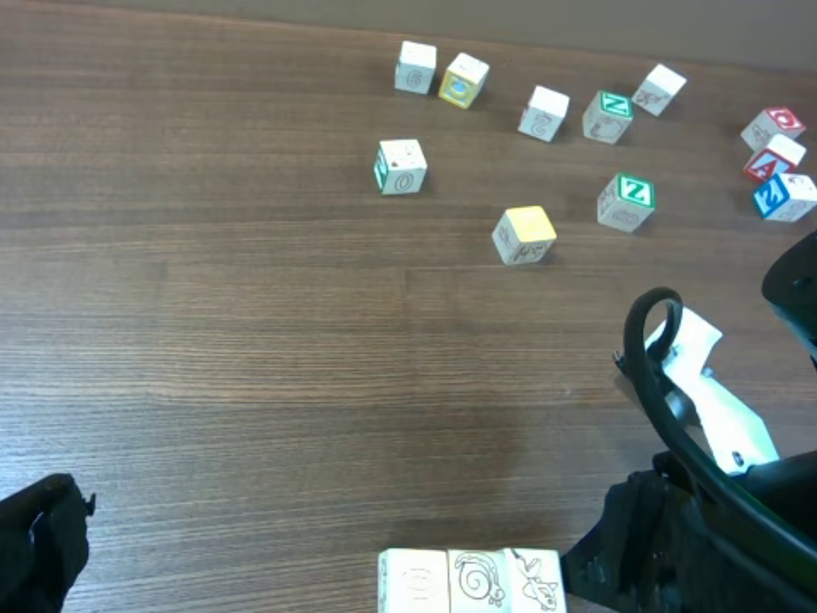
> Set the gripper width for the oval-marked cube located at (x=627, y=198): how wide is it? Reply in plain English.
The estimated width of the oval-marked cube located at (x=627, y=198) is 4.2 centimeters.
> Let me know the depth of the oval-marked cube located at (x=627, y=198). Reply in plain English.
The depth of the oval-marked cube located at (x=627, y=198) is 42.3 centimeters.
